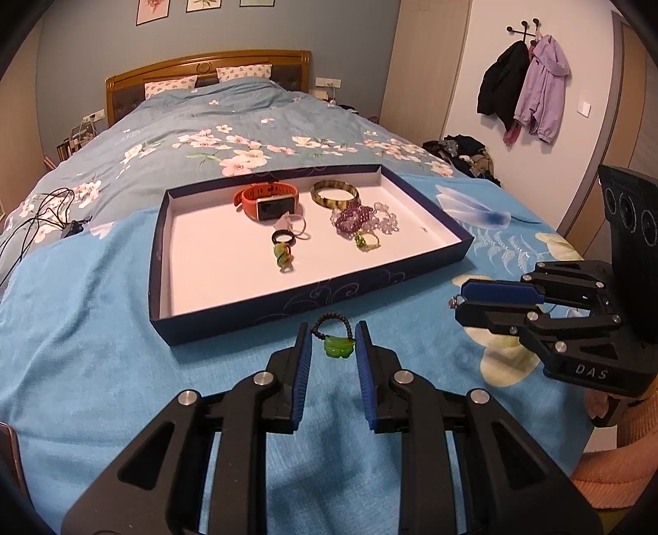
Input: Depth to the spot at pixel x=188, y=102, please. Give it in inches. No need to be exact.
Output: 48
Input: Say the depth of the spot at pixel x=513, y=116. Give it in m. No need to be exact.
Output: 1.04
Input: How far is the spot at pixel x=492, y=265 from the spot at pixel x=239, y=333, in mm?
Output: 280
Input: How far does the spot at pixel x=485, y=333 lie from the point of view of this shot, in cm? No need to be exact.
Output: 19
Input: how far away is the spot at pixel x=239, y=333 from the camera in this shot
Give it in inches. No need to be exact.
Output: 7
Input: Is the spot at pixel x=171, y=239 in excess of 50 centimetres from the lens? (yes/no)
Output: No.
